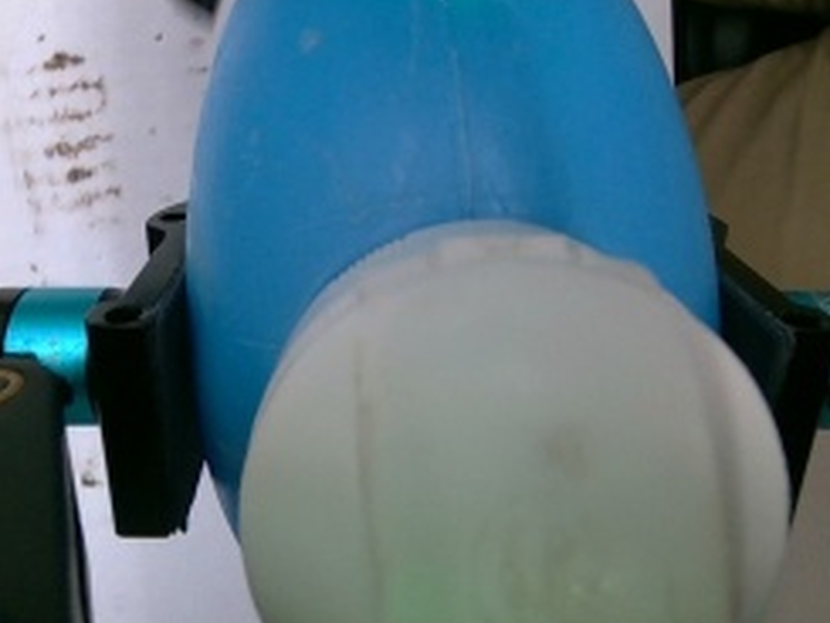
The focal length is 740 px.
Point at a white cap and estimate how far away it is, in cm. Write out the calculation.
Location: (513, 475)
Endpoints: (255, 431), (774, 431)
Apparent span = 774 - 255 = 519 px
Real span ≈ 4.2 cm
Distance = focal length * real span / apparent span = 740 * 4.2 / 519 = 6.0 cm
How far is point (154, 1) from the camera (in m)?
0.284
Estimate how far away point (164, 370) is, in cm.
8.3
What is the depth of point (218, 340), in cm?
8.3
